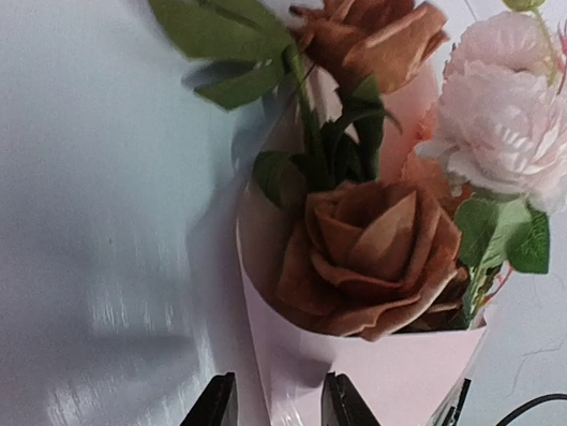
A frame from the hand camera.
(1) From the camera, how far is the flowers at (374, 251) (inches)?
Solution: about 3.6 in
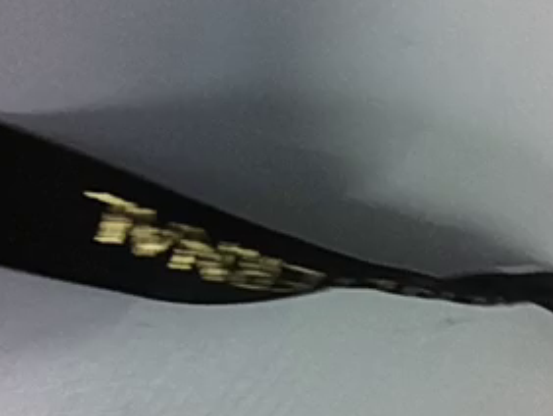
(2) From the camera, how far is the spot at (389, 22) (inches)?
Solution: about 5.1 in
